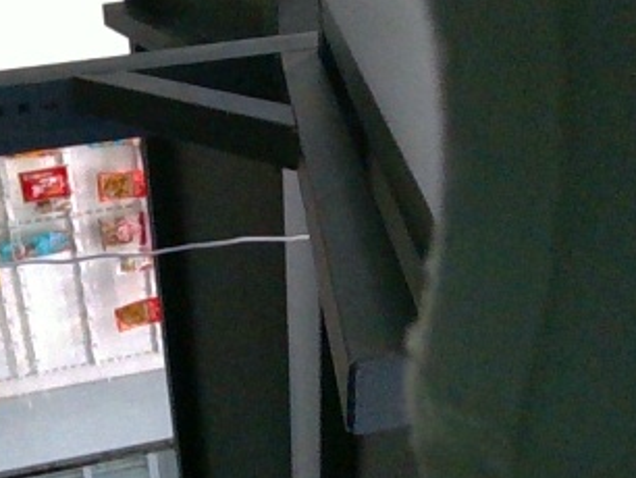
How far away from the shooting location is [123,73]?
0.604 meters

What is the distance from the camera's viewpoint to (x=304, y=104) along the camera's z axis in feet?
1.733

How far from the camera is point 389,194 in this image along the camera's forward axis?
375 millimetres

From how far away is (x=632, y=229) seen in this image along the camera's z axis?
0.066 m

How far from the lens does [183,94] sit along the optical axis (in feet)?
1.843

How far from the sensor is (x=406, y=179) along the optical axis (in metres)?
0.344

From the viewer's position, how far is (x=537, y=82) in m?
0.065

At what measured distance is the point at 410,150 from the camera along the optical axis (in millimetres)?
354

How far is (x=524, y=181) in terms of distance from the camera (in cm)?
6.9
